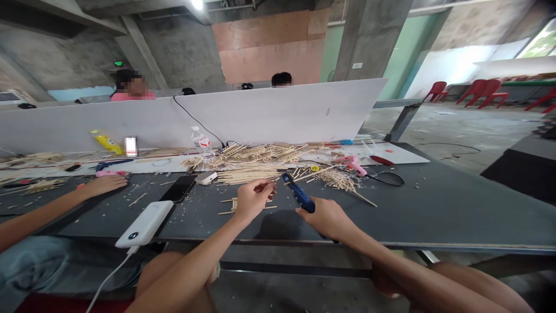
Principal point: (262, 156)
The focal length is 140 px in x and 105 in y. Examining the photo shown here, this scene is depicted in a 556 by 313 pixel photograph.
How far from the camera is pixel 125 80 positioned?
145.0 centimetres

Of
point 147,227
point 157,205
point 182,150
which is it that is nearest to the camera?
point 147,227

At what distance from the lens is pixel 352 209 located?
1.302ft

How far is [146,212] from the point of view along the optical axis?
41.0cm

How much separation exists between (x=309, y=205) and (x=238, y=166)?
0.419 meters

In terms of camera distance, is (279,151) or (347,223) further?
(279,151)

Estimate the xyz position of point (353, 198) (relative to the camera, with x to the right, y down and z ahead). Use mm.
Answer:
(281, 171, 429)

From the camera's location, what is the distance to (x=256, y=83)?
2.815m

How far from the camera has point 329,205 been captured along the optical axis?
10.84 inches

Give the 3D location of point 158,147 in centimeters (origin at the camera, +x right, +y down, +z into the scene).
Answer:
(-76.8, -9.1, 102.4)

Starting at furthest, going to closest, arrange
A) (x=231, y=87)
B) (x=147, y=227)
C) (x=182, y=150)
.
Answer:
(x=231, y=87)
(x=182, y=150)
(x=147, y=227)

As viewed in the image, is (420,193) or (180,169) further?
(180,169)

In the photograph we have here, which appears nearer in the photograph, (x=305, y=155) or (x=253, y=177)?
(x=253, y=177)

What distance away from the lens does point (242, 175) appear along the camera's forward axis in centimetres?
57.8

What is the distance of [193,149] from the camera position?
0.948 m

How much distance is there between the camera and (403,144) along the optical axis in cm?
76.3

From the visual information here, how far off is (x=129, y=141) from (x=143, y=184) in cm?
48.8

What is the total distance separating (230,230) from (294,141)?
0.754 m

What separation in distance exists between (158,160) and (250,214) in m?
0.800

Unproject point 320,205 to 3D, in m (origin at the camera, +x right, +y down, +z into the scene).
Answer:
(0.118, 0.132, 0.280)

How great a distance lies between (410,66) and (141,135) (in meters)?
10.250

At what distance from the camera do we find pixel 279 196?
457 millimetres

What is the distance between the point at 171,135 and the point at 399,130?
133.1cm
